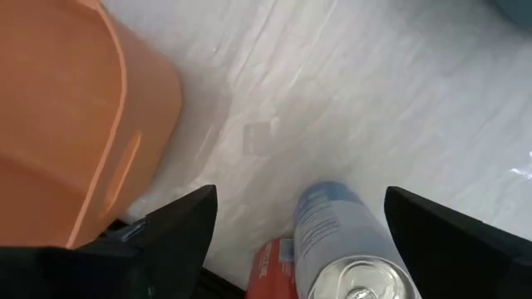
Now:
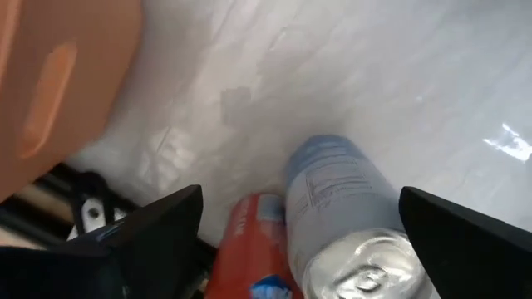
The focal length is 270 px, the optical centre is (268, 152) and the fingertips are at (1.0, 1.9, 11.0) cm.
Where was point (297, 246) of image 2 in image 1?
[302, 277]
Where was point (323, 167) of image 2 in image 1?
[322, 206]
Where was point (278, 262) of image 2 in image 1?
[295, 297]
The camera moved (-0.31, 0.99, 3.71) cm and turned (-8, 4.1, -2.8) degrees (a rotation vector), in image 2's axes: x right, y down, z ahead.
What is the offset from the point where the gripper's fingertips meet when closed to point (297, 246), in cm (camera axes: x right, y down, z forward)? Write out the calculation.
In image 1: (302, 277)
Lens distortion: too large to triangulate
Depth ≈ 12.4 cm
Right of the camera = (x − centre x) × depth / focal length = (297 − 268) × 12.4 / 270 = 1.3 cm
Down from the camera = (y − centre y) × depth / focal length = (246 − 152) × 12.4 / 270 = 4.3 cm
From the fingertips = (right, down, depth) − fingertips = (1.3, 4.3, 12.4) − (1.0, 1.9, 11.0) = (0.3, 2.4, 1.4) cm
Between the fingers? no
